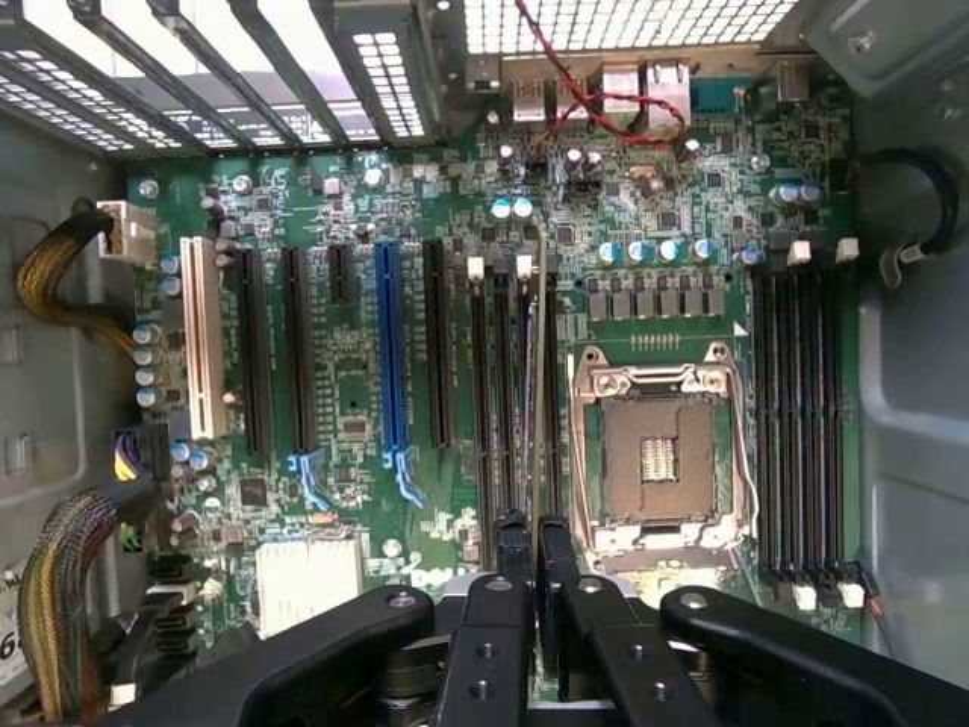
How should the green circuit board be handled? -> Hold it by its edges, avoiding static.
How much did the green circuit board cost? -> Can't tell from the photo.
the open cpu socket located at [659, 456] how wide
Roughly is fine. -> approximately 8 cm
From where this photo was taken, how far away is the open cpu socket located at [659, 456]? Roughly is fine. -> approximately 26 cm
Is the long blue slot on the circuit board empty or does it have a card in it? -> The blue slot is empty.
